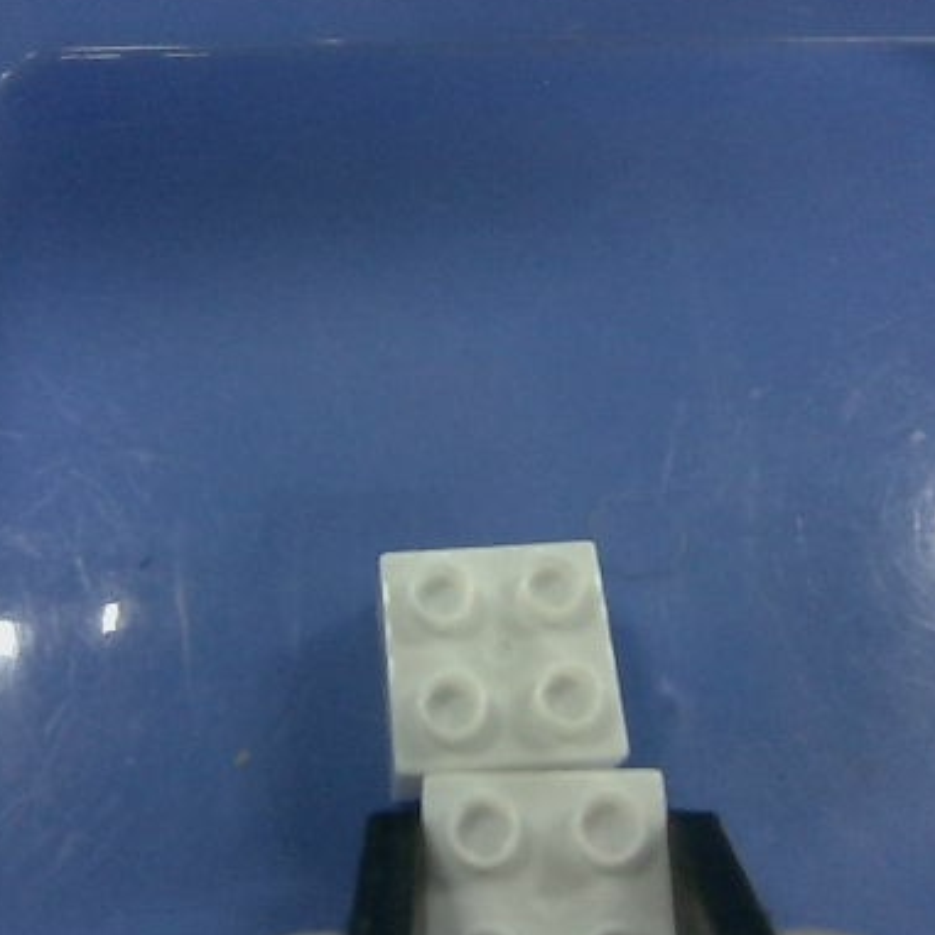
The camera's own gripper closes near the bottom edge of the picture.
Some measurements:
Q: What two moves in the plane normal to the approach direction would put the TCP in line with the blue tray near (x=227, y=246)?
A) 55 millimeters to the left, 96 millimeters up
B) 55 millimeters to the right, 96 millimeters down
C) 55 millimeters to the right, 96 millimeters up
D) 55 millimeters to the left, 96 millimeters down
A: A
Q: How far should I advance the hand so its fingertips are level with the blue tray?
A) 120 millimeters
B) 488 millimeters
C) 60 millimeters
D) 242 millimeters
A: C
